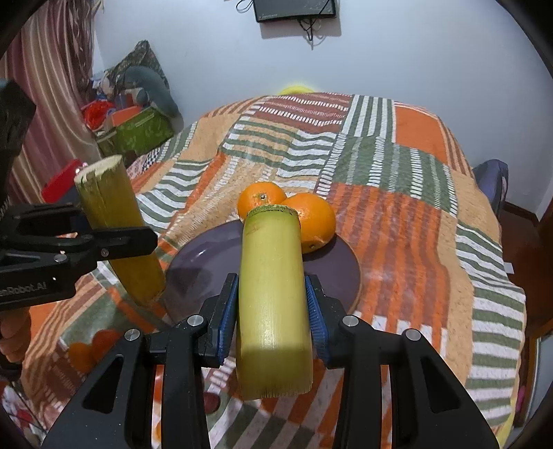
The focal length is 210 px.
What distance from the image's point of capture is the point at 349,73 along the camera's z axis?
32.06 inches

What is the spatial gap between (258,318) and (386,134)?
0.380 metres

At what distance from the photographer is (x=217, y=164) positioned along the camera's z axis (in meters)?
0.349

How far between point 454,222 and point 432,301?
0.489 ft

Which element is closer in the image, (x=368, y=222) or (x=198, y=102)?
(x=368, y=222)

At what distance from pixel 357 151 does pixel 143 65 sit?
1.553 meters

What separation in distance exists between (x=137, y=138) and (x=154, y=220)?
3.964 feet

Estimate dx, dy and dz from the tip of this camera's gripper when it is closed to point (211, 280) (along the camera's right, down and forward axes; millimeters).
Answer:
(-61, 16, 79)

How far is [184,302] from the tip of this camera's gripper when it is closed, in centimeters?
9.9

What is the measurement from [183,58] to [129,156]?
2.409 ft

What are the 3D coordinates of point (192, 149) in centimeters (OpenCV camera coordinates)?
(-16.8, -17.2, 41.5)

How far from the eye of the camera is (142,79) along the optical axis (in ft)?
3.187

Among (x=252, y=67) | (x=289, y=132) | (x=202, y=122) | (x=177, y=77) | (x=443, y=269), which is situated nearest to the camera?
(x=443, y=269)

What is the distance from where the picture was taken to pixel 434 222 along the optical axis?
223 millimetres

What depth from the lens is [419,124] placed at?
1.077 ft

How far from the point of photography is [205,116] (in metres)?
0.436

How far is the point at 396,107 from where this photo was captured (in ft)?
1.240

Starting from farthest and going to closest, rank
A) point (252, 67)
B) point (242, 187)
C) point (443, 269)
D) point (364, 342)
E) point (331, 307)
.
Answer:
point (252, 67) > point (242, 187) > point (443, 269) > point (331, 307) > point (364, 342)

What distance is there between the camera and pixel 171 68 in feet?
3.369

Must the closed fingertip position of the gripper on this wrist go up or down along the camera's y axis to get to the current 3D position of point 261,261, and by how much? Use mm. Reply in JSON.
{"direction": "up", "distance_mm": 20}

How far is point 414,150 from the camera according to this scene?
0.945 feet

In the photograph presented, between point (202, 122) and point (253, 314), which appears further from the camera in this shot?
point (202, 122)

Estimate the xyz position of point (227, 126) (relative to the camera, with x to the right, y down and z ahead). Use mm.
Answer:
(-84, -202, 383)

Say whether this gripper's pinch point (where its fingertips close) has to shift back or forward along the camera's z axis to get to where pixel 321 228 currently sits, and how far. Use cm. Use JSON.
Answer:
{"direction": "forward", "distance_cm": 7.3}

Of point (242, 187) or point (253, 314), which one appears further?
point (242, 187)

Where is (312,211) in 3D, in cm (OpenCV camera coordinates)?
(4.1, -1.7, 20.2)

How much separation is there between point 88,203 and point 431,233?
0.341 meters
